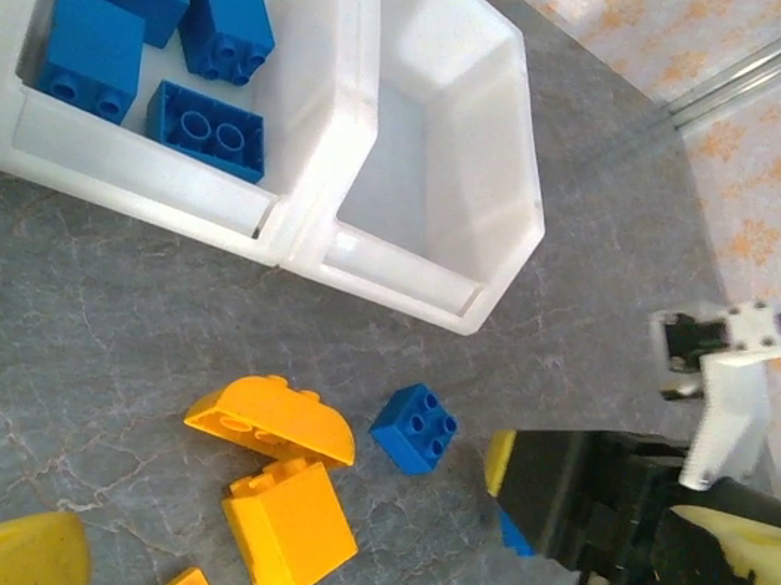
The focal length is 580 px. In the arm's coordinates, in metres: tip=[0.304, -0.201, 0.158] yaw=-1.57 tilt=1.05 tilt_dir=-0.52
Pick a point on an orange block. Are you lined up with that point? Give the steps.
Orange block: pixel (286, 519)
Where the gripper would land if lowered straight down: (97, 555)
Gap right in the image ≈ 0.056 m
Gap up in the image ≈ 0.013 m
Image right, in the arm's axes = (cos(yaw), sin(yaw)) = (cos(-1.57), sin(-1.57)) = (0.001, -1.000)
Image up, in the arm's axes = (-sin(yaw), cos(yaw)) = (1.000, 0.001)
Move = gap right * image right + gap up * image up = 0.056 * (0.001, -1.000) + 0.013 * (1.000, 0.001) = (0.013, -0.056) m
New position = tip + move = (0.304, -0.201) + (0.013, -0.056) = (0.317, -0.257) m
Distance to move = sqrt(0.013^2 + (-0.056)^2) = 0.057 m
Lined up (within 0.02 m)? 0.057 >= 0.02, so no
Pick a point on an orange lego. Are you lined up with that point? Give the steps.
Orange lego: pixel (257, 413)
Where the gripper would land if lowered straight down: (97, 555)
Gap right in the image ≈ 0.040 m
Gap up in the image ≈ 0.050 m
Image right, in the arm's axes = (cos(yaw), sin(yaw)) = (cos(-1.57), sin(-1.57)) = (0.001, -1.000)
Image up, in the arm's axes = (-sin(yaw), cos(yaw)) = (1.000, 0.001)
Move = gap right * image right + gap up * image up = 0.040 * (0.001, -1.000) + 0.050 * (1.000, 0.001) = (0.050, -0.040) m
New position = tip + move = (0.304, -0.201) + (0.050, -0.040) = (0.354, -0.241) m
Distance to move = sqrt(0.050^2 + (-0.040)^2) = 0.064 m
Lined up (within 0.02 m)? 0.064 >= 0.02, so no
